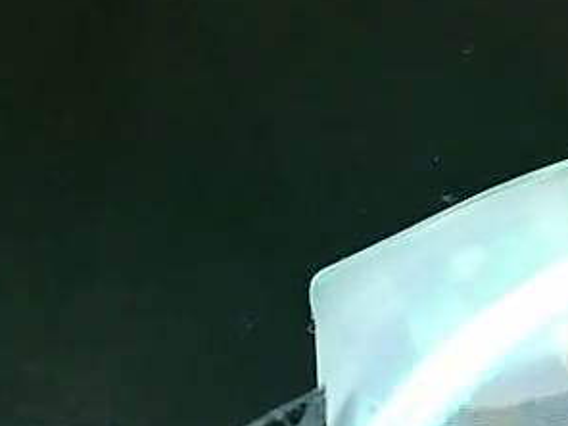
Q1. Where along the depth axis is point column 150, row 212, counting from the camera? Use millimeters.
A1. That's 280 millimeters.

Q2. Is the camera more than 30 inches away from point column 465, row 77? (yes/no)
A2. No.

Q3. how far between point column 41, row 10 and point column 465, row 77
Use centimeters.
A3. Approximately 13.2 centimeters.

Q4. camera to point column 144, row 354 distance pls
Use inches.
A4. Its depth is about 10.8 inches.

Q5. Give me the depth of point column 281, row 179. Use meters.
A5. That's 0.277 meters.

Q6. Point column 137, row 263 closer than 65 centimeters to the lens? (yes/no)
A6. Yes.

